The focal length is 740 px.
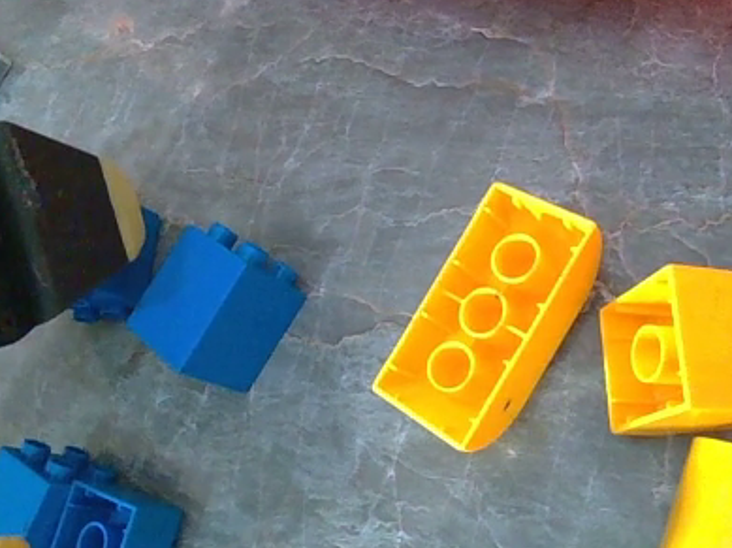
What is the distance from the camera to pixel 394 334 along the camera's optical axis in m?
0.222

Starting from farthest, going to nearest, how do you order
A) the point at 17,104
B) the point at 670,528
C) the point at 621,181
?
1. the point at 17,104
2. the point at 621,181
3. the point at 670,528

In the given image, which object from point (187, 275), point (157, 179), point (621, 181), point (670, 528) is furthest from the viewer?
point (157, 179)

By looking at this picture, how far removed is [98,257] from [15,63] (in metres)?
0.221

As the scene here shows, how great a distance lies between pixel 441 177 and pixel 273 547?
124mm

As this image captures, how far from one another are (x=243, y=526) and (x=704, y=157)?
0.171 metres

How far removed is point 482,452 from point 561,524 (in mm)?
28

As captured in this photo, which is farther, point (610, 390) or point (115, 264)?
point (115, 264)

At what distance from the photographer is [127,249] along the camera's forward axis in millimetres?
245

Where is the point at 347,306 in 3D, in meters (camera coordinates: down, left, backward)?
(0.010, 0.006, -0.234)

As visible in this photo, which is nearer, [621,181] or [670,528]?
[670,528]

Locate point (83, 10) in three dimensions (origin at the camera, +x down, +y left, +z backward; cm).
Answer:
(-13.3, 14.2, -38.2)

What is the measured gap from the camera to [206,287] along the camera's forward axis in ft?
0.736

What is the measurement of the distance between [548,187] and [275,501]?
124 mm

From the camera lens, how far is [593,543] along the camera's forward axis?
0.172 m

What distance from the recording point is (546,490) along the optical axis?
18.2cm

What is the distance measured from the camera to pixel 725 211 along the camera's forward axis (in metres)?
0.183

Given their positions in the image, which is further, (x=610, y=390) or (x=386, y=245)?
(x=386, y=245)

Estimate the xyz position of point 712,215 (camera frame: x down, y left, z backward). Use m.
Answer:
(-0.015, -0.089, -0.184)

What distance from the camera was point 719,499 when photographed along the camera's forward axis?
147mm

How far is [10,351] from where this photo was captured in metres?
0.318

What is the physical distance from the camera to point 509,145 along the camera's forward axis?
223 mm

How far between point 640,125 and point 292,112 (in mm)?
129
